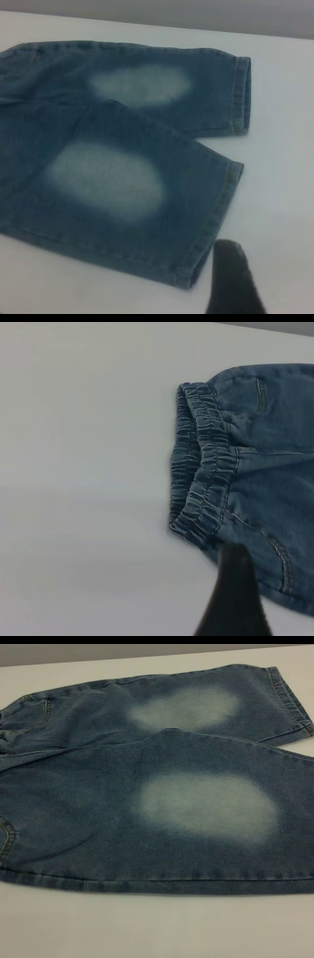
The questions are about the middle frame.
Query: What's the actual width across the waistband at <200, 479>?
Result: 7.6 centimeters.
